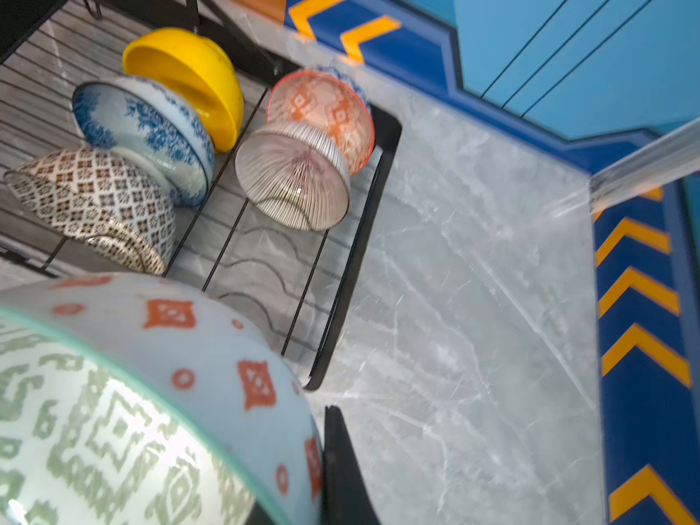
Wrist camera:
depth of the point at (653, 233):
48.2 centimeters
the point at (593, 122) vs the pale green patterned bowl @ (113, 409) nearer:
the pale green patterned bowl @ (113, 409)
